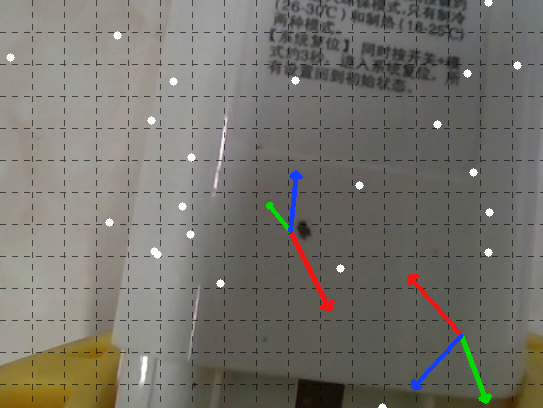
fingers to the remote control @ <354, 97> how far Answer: 5.1 centimetres
